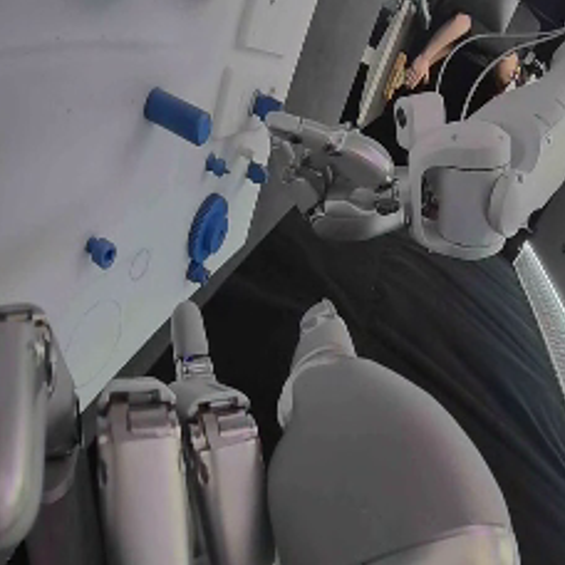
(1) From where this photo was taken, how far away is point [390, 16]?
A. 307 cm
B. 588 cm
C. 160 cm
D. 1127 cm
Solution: C
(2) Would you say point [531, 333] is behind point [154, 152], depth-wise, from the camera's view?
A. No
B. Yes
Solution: B
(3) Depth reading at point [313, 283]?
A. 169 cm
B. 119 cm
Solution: B
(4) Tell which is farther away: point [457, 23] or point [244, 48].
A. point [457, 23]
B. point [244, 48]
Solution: A
